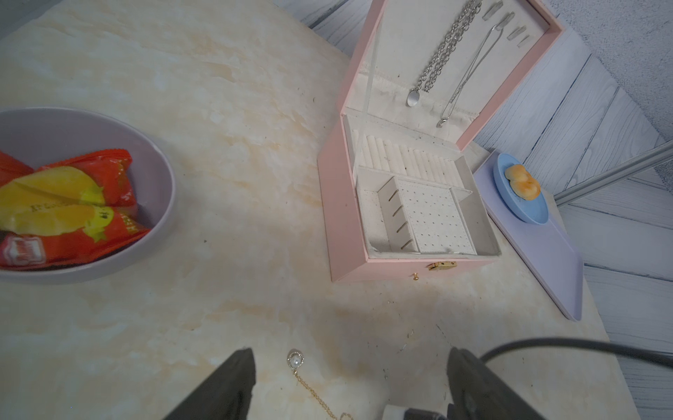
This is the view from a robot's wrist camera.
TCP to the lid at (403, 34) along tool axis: 24 centimeters
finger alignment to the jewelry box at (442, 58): right: 12 centimeters, up: 12 centimeters
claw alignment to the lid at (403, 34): right: 6 centimeters, up: 14 centimeters
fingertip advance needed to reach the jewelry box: 27 centimeters
